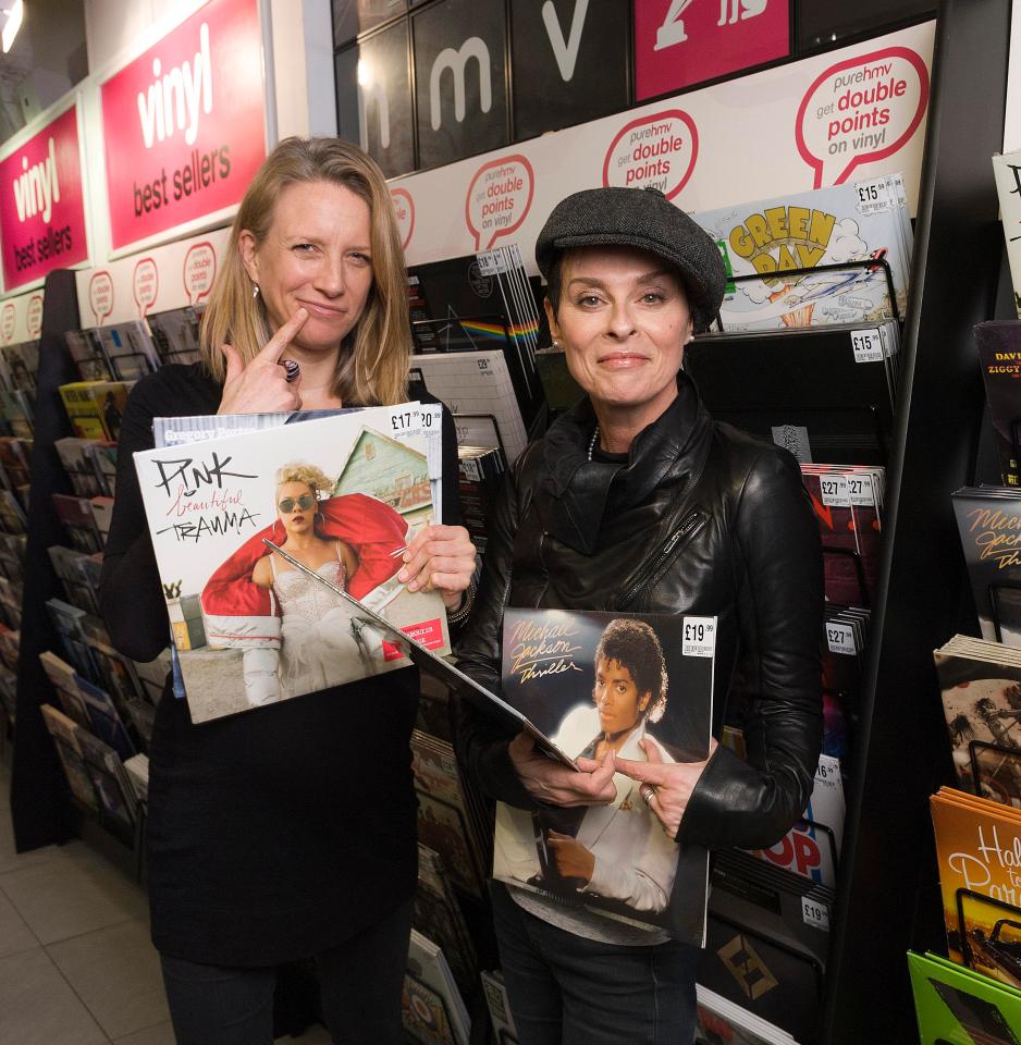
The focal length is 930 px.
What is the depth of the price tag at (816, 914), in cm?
146.4
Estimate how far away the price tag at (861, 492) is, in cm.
131.2
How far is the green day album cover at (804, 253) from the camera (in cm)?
137.6
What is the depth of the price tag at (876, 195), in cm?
131.2
